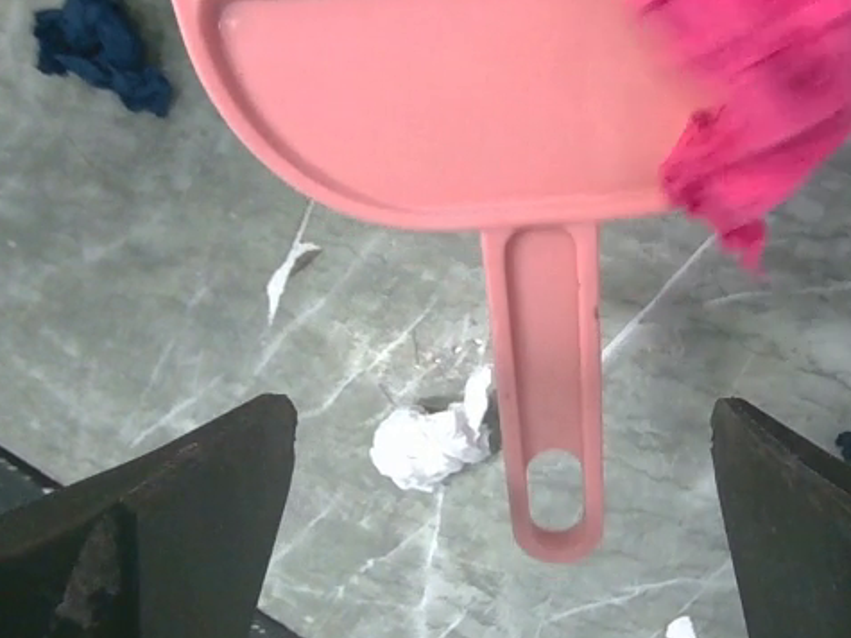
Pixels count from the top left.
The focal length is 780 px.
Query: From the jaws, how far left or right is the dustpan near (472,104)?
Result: Left 0.4 centimetres
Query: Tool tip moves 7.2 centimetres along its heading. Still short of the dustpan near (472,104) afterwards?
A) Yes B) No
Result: B) No
